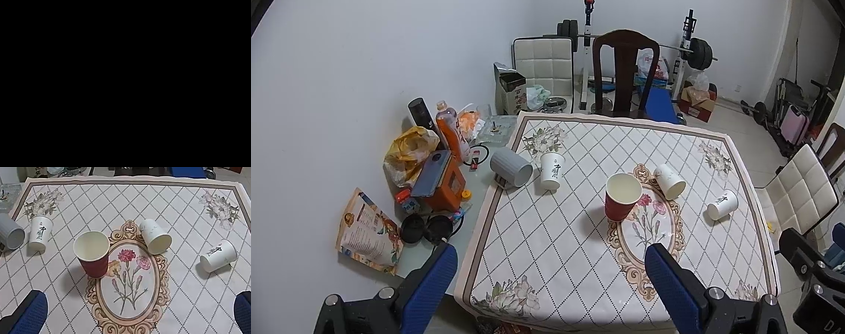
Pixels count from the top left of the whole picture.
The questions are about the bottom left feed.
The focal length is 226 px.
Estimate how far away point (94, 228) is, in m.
0.706
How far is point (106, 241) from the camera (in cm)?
53.5
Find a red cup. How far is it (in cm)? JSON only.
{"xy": [94, 254], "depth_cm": 52.6}
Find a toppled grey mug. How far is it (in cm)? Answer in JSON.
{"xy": [9, 232], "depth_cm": 58.6}
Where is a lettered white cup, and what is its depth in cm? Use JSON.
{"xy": [217, 256], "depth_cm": 57.7}
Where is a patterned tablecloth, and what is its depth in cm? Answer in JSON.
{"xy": [178, 331], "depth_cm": 49.6}
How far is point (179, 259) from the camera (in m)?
0.635
